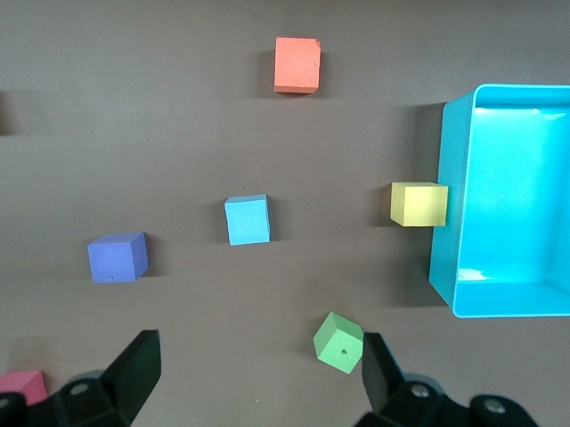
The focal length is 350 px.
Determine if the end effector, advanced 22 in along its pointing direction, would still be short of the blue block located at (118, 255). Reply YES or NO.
NO
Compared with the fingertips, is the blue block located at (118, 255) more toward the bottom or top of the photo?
top
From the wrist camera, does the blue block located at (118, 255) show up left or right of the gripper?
left
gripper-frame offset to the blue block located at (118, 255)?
9.1 in left, then 1.5 in down, then 13.1 in forward
